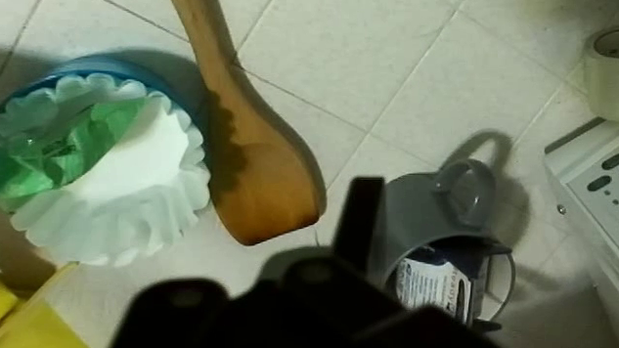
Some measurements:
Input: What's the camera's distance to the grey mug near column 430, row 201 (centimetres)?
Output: It's 49.6 centimetres away.
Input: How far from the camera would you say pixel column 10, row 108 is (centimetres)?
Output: The camera is 41.9 centimetres from pixel column 10, row 108.
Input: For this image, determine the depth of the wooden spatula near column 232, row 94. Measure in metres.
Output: I'd estimate 0.469 metres.
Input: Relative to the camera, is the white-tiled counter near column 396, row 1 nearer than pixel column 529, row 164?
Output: yes
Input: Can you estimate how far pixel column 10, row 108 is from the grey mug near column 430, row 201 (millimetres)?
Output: I'd say 259 millimetres.
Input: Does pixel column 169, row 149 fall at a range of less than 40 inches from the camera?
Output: yes
